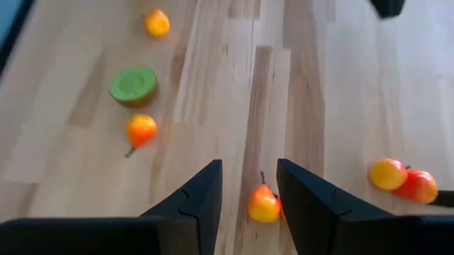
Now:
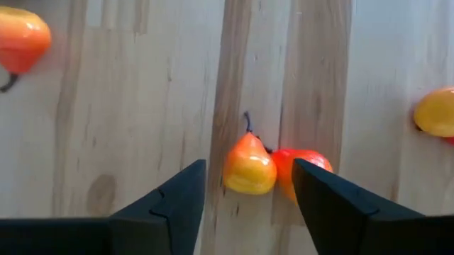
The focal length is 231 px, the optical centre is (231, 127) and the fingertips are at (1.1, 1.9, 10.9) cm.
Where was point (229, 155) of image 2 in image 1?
[251, 196]
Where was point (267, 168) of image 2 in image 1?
[274, 206]
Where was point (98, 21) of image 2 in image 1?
[179, 118]
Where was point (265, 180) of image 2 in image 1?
[273, 212]
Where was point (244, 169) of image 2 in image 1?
[260, 205]
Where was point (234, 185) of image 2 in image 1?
[254, 215]
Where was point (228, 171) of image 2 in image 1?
[250, 207]
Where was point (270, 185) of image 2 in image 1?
[276, 216]
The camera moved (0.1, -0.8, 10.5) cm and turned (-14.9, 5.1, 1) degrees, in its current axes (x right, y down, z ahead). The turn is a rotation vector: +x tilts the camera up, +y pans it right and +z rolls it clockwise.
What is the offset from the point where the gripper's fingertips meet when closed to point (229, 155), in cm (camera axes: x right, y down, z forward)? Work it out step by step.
In image 1: (251, 196)
Lens distortion: small
Without the rotation = (251, 196) rotated by (14.9, -5.1, -1) degrees = (231, 134)
Shift in y = 134 − 155 = -21 px
Pixels from centre = 134 − 127 = 7 px
Depth = (focal length × move down − pixels from centre × move ahead) ÷ shift = (231 × (-0.8) − 7 × 10.5) ÷ (-21) = (-184.8 − 73.5) ÷ (-21) = -258.3 ÷ (-21) = 12.3 cm
Right of the camera = (x − centre x) × depth ÷ focal length = (229 − 231) × 12.3 ÷ 231 = -0.1 cm
Down from the camera = (y − centre y) × depth ÷ focal length = (155 − 127) × 12.3 ÷ 231 = 1.5 cm
From the fingertips = (right, down, depth) − fingertips = (-0.1, 1.5, 12.3) − (1.1, 1.9, 10.9) = (-1.2, -0.4, 1.4) cm
Between the fingers? maybe
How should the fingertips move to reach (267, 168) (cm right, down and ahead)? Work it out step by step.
In image 1: (274, 206)
Lens distortion: small
Without the rotation = (274, 206) rotated by (14.9, -5.1, -1) degrees = (252, 142)
Shift in y = 142 − 168 = -26 px
Pixels from centre = 142 − 127 = 15 px
Depth = (focal length × move down − pixels from centre × move ahead) ÷ shift = (231 × (-0.8) − 15 × 10.5) ÷ (-26) = (-184.8 − 157.5) ÷ (-26) = -342.3 ÷ (-26) = 13.2 cm
Right of the camera = (x − centre x) × depth ÷ focal length = (267 − 231) × 13.2 ÷ 231 = 2.1 cm
Down from the camera = (y − centre y) × depth ÷ focal length = (168 − 127) × 13.2 ÷ 231 = 2.3 cm
From the fingertips = (right, down, depth) − fingertips = (2.1, 2.3, 13.2) − (1.1, 1.9, 10.9) = (1.0, 0.4, 2.3) cm
Between the fingers? no
